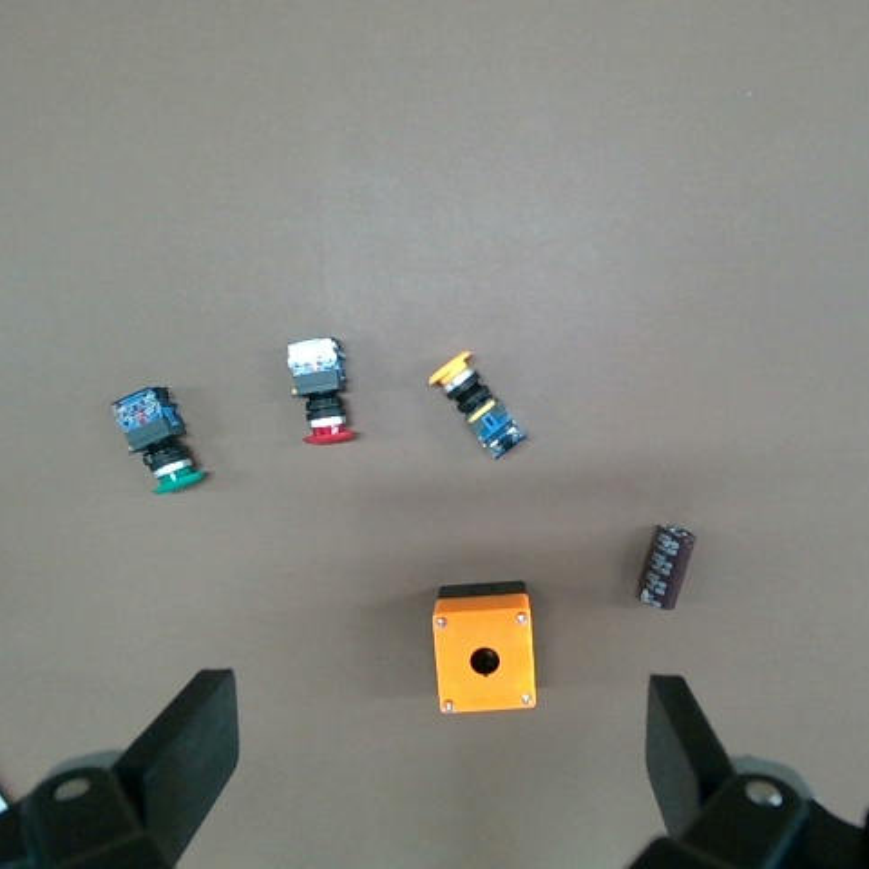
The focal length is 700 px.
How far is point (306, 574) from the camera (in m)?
0.571
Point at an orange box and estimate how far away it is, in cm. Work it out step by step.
Location: (484, 641)
Endpoints: (479, 583), (488, 710)
Apparent size = √((488 - 479)² + (710 - 583)²) = 127 px
Actual size ≈ 9.5 cm
Depth = focal length × actual size / apparent size = 700 × 9.5 / 127 = 52.4 cm
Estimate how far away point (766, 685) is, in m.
0.588
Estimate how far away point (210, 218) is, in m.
0.533
